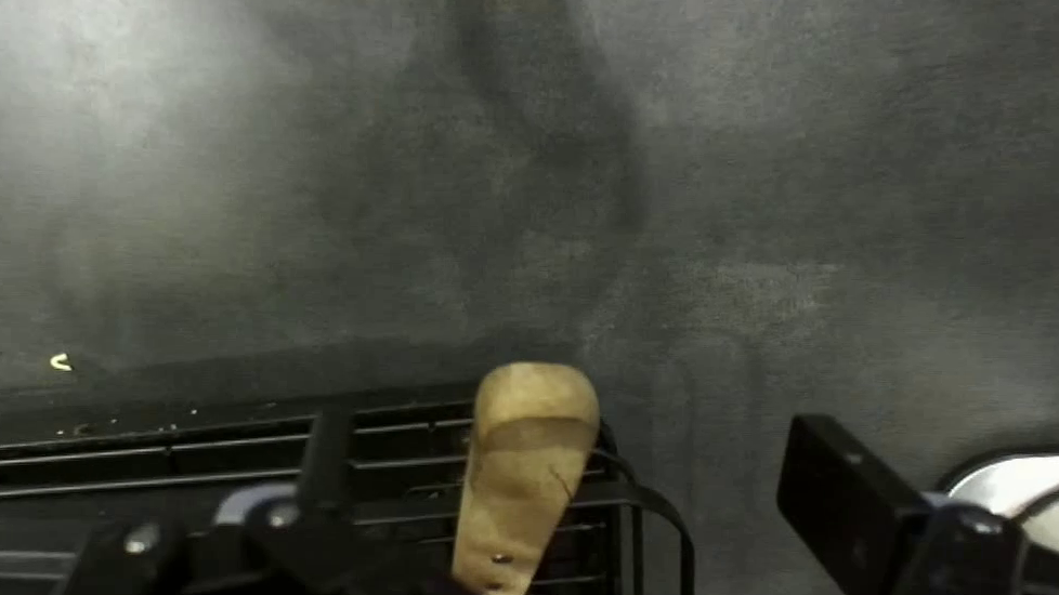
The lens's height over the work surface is 0.315 meters.
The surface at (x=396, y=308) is 0.000 meters above the work surface.
